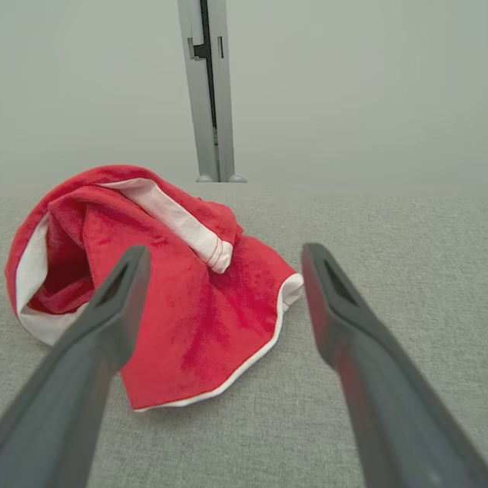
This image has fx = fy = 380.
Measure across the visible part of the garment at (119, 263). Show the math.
Real size ≈ 16.2 cm
Endpoints: (38, 204), (254, 361)
Apparent size = √((254 − 38)² + (361 − 204)²) = 267 px
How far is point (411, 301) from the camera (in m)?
0.267
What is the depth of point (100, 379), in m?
0.074
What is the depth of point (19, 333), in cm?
27.3
